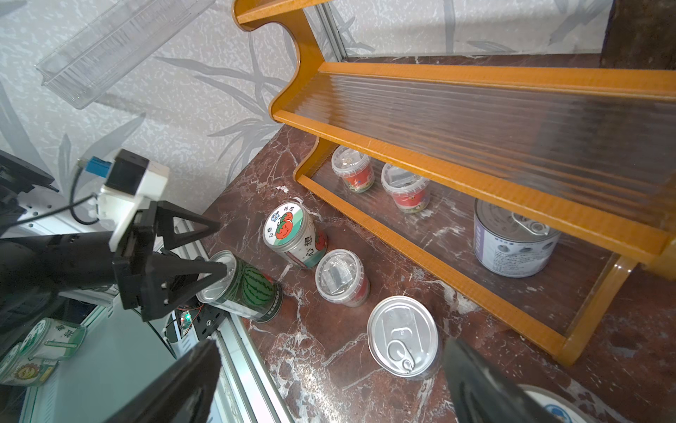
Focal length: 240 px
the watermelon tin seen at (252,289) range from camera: 36.5 cm.
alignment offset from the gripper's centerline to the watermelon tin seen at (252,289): Left 12.2 cm / down 17.2 cm.
